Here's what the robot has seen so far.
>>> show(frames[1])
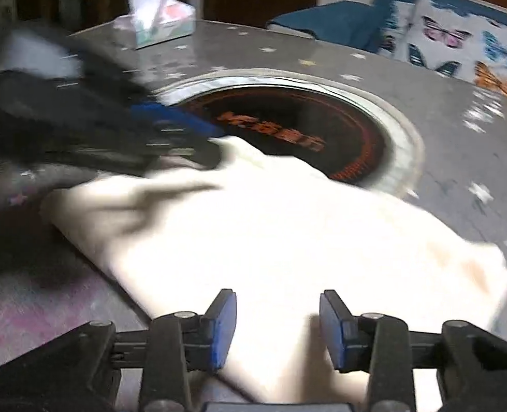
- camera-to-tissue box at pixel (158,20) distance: 56.9 cm
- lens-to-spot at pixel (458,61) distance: 123.8 cm
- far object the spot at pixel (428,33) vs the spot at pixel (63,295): the spot at pixel (428,33)
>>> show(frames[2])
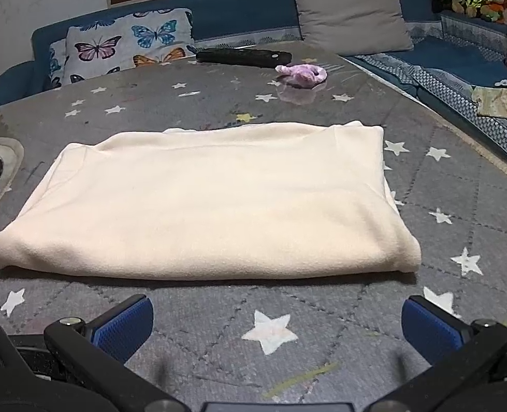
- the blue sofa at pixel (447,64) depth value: 148.9 cm
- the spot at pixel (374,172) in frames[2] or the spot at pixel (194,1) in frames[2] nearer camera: the spot at pixel (374,172) in frames[2]
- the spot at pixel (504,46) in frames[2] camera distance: 142.4 cm
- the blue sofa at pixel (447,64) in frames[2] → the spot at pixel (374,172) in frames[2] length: 160.2 cm
